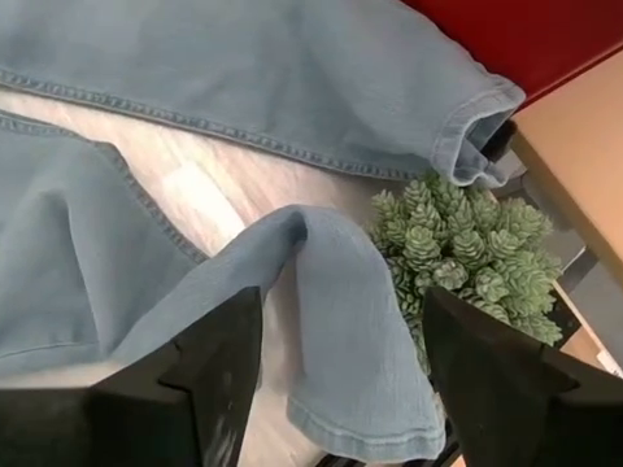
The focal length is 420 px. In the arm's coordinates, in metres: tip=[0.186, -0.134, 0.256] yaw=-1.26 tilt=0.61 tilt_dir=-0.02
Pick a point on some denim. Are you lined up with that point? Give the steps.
Denim: at (27, 199)
Going straight down, the gripper lands at: (250, 319)
Offset right in the picture ≈ -0.176 m
Offset up in the picture ≈ 0.090 m
Picture right, in the arm's axes = (cos(yaw), sin(yaw)) = (cos(-1.26), sin(-1.26)) = (0.306, -0.952)
Picture up, in the arm's axes = (-sin(yaw), cos(yaw)) = (0.952, 0.306)
Move = offset right × picture right + offset up × picture up = -0.176 × (0.306, -0.952) + 0.090 × (0.952, 0.306) = (0.032, 0.195) m
Target = tip + move = (0.186, -0.134) + (0.032, 0.195) = (0.218, 0.061) m
Length of the move = √(0.032² + 0.195²) = 0.198 m
Lined up (within 0.02 m)? 0.198 ≥ 0.02, so no
